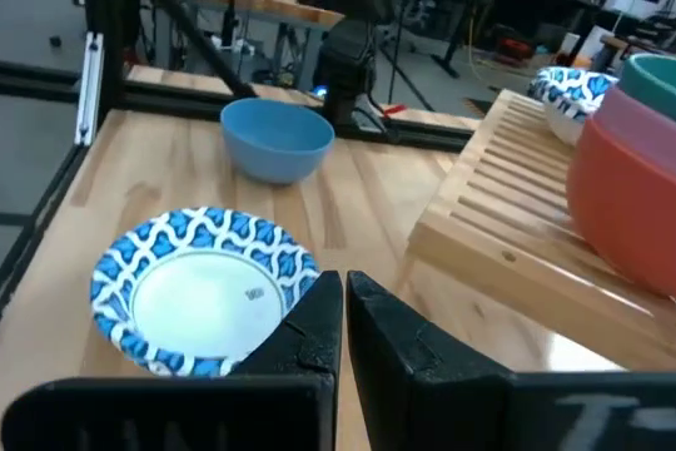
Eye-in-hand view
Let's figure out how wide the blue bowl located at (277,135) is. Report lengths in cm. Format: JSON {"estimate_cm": 12.9}
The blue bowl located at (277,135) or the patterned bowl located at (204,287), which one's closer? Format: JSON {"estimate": "patterned bowl"}
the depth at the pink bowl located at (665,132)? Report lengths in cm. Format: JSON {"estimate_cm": 18.7}
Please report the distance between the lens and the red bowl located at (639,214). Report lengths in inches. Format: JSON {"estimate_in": 7.9}
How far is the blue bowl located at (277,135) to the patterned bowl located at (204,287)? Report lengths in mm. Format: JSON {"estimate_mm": 289}
